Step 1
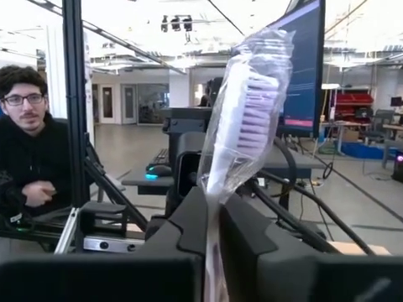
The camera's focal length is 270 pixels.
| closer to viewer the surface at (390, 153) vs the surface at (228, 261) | the surface at (228, 261) |
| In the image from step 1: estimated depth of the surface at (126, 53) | 468 centimetres |
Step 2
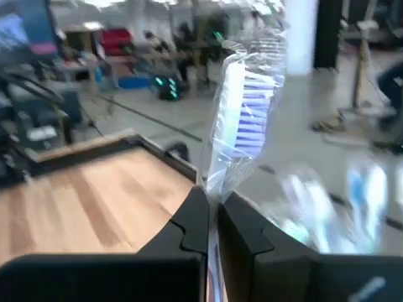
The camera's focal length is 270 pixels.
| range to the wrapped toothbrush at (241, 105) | 10 centimetres |
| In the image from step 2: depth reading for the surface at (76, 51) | 540 centimetres |
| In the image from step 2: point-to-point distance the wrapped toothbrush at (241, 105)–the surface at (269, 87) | 1 centimetre |
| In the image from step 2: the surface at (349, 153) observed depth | 258 centimetres |
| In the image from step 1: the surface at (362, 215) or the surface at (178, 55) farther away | the surface at (178, 55) |
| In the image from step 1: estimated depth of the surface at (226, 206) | 9 centimetres |
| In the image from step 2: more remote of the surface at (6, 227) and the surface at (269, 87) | the surface at (6, 227) |
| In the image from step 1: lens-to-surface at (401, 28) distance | 463 centimetres |
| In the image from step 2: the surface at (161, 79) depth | 506 centimetres |
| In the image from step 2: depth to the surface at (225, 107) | 10 centimetres |
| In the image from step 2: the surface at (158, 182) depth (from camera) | 61 centimetres |
